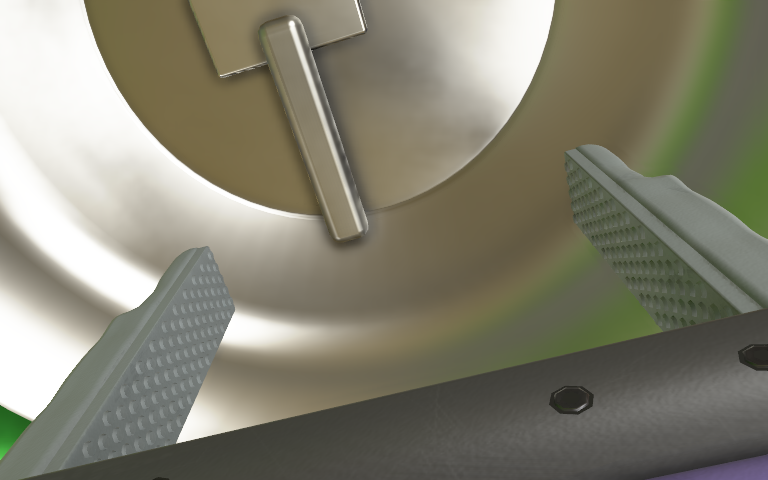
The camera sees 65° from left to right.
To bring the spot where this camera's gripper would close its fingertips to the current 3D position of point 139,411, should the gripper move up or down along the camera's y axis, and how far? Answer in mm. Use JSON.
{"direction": "down", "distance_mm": 38}

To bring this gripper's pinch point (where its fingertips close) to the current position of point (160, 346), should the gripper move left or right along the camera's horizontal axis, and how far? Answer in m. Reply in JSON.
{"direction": "left", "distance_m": 0.055}

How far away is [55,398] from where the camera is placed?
4.83 inches

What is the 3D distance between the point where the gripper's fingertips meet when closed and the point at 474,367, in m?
0.150

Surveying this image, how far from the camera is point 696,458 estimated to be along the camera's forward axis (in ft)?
0.184

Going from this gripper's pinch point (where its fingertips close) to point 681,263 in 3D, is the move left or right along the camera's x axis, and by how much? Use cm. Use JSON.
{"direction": "right", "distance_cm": 5.1}

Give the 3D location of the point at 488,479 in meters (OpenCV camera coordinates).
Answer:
(0.010, 0.024, 0.060)

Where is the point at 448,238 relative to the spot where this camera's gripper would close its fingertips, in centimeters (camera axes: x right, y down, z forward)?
(3.4, 0.1, 14.8)

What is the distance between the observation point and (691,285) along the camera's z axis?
0.342 ft

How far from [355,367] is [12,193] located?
0.647 feet

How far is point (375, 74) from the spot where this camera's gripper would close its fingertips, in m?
0.151

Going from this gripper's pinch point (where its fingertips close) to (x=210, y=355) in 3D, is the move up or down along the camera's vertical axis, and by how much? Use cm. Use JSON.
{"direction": "down", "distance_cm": 3.4}

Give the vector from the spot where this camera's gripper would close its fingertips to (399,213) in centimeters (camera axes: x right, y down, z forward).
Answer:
(0.7, -1.3, 15.3)

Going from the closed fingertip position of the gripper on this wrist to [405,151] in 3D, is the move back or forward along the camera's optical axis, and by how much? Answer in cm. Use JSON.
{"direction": "forward", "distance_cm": 14.1}

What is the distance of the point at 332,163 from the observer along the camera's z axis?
30.7 centimetres

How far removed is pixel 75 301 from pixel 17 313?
2.7cm

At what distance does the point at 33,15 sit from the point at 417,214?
0.216 m

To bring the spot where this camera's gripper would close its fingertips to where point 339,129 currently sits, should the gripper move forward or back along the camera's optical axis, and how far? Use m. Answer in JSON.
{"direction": "forward", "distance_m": 0.137}

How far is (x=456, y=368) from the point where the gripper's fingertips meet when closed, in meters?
0.151

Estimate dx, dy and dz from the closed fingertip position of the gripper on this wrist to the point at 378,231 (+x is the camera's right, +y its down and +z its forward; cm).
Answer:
(-0.5, -0.3, 15.4)
